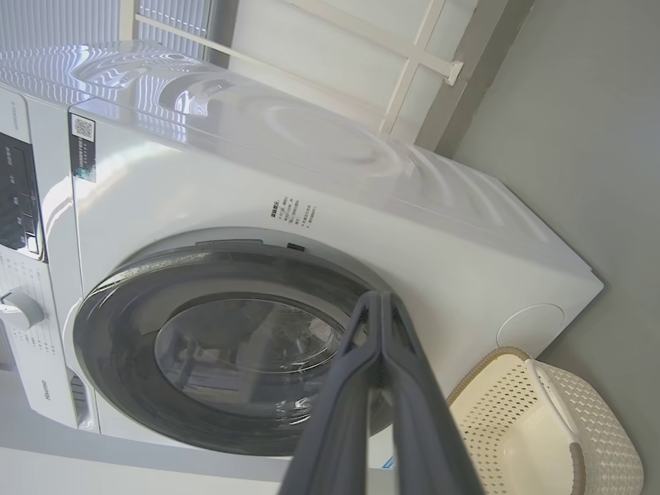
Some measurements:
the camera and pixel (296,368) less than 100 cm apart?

Yes.

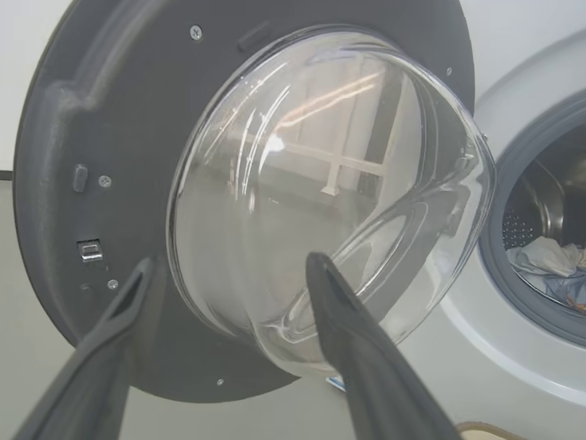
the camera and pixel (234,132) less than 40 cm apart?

Yes.

